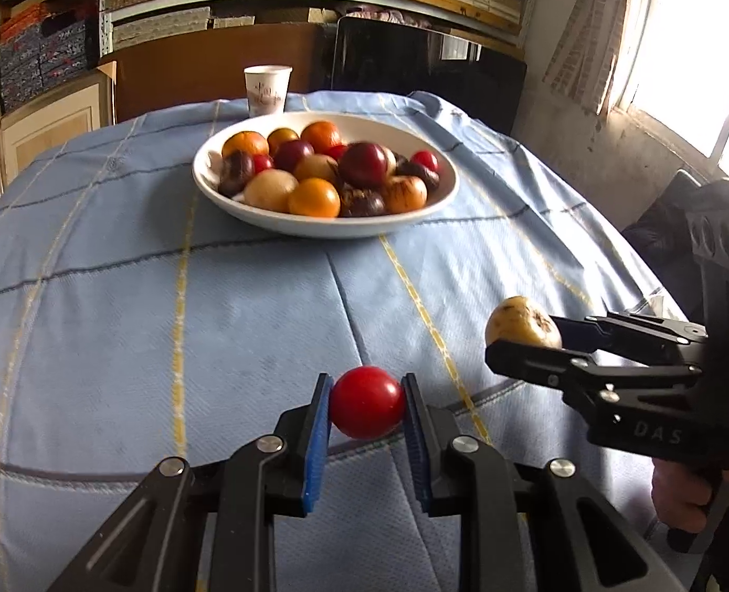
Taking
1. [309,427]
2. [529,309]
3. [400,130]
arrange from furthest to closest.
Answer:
[400,130], [529,309], [309,427]

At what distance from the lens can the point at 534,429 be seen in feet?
0.549

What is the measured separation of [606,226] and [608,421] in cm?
39.2

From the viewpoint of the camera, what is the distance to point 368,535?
0.119m

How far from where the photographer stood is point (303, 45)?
3.169 feet

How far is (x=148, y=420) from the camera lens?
13.6cm

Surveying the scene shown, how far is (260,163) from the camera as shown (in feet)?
0.843

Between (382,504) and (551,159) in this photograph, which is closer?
(382,504)

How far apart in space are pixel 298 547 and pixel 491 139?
2.020ft

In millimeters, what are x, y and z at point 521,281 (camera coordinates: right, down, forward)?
(138, -14, 260)

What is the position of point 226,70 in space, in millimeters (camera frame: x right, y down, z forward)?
(-525, -866, 929)

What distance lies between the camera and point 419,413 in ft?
0.323

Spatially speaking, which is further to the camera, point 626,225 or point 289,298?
point 626,225

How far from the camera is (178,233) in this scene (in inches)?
9.19

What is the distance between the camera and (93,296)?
0.178 m

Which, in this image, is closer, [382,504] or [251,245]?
[382,504]

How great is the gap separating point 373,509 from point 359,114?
56.4 centimetres

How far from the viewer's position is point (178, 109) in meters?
0.442

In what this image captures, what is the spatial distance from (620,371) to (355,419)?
109mm

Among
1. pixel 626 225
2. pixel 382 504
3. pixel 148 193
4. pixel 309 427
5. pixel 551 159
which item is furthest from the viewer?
pixel 551 159

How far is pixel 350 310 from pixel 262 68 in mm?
449

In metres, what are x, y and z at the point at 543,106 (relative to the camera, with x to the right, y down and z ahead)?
(0.909, -0.975, 1.250)

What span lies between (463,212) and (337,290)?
7.02 inches
